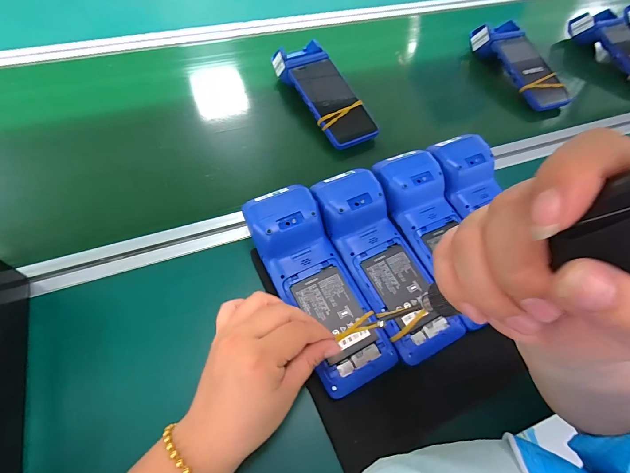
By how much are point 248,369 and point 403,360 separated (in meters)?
0.170

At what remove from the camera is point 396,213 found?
40.0 centimetres

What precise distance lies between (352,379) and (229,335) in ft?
0.439

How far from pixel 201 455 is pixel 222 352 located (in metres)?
0.071

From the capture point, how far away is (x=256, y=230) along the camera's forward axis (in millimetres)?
344

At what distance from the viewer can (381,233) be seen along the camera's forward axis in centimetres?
38.3

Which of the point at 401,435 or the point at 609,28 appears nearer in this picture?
the point at 401,435

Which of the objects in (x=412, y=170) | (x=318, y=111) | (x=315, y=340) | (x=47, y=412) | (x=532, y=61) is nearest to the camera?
(x=315, y=340)

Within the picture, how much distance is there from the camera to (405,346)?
0.327 meters

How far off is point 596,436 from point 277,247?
322 mm

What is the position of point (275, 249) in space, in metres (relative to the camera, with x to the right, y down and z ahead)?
(-0.043, 0.014, 0.349)

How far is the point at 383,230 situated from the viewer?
15.20 inches

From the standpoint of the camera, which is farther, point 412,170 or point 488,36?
point 488,36

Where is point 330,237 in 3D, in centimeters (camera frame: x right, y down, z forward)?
(1.8, 0.1, 38.2)

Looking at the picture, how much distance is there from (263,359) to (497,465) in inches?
7.83

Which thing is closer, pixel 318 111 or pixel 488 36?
pixel 318 111

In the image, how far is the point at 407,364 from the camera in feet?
1.056

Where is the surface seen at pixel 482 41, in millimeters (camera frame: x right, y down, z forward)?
(322, -374, 615)

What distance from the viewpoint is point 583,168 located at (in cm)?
10.6

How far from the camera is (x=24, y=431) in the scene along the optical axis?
289mm

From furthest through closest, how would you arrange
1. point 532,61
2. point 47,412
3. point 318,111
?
point 532,61 → point 318,111 → point 47,412

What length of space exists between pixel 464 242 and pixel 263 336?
0.166 m

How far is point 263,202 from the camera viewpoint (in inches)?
14.11
